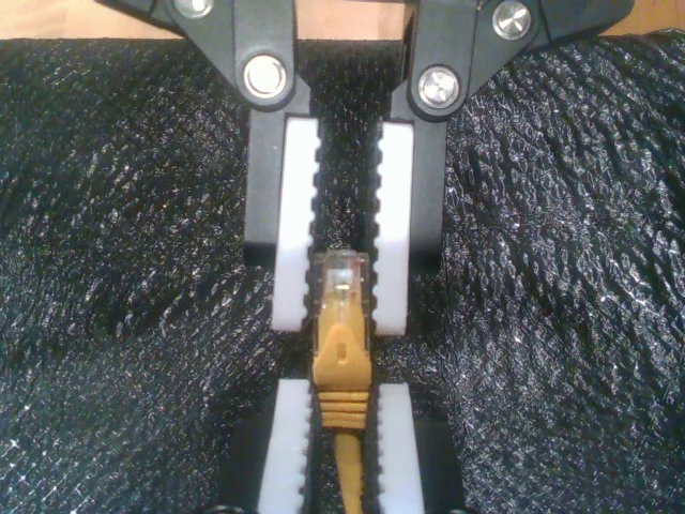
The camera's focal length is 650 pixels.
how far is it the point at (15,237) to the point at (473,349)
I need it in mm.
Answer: Approximately 283 mm
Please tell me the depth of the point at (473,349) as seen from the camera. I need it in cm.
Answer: Approximately 37.4 cm
